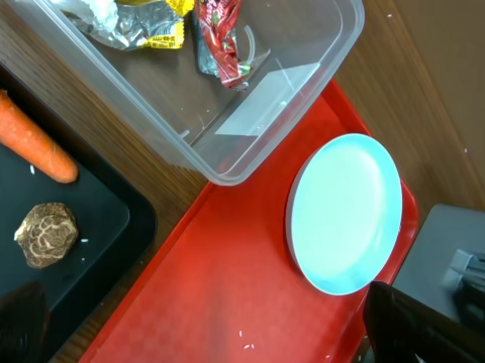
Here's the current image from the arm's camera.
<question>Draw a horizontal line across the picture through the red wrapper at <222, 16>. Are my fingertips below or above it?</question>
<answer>The fingertips appear below the red wrapper at <222, 16> in the picture.</answer>
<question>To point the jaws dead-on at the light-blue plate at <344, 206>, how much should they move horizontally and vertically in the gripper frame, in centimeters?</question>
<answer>Go 16.2 centimeters right and 12.6 centimeters down.</answer>
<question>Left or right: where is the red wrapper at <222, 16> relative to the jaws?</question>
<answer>It's right for the red wrapper at <222, 16>.</answer>
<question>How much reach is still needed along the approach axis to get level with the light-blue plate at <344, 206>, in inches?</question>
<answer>Approximately 10.6 inches.</answer>
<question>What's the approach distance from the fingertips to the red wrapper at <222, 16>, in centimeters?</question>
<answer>24.8 centimeters forward.</answer>
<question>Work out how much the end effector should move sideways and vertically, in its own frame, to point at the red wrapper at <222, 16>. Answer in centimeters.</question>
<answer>You'd move 1.2 centimeters right and 7.7 centimeters up.</answer>
